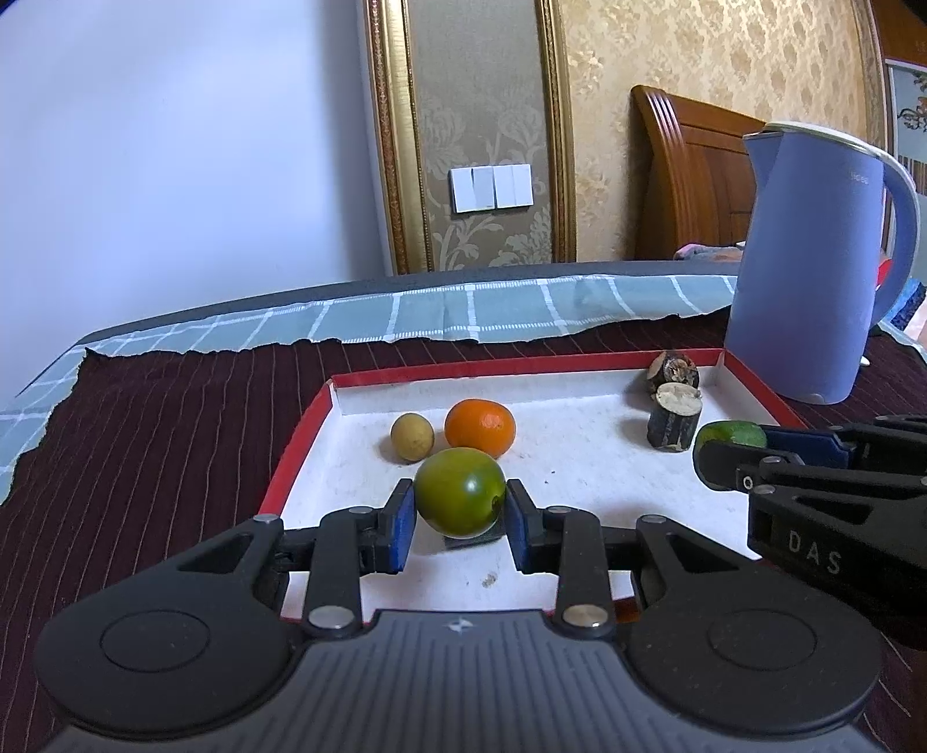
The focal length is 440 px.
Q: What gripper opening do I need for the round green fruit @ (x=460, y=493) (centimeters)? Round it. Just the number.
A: 3
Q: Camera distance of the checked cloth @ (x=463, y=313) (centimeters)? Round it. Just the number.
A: 49
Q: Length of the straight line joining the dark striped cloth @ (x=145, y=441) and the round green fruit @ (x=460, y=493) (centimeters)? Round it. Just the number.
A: 33
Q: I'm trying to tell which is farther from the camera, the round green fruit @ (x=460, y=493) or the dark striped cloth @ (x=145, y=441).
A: dark striped cloth
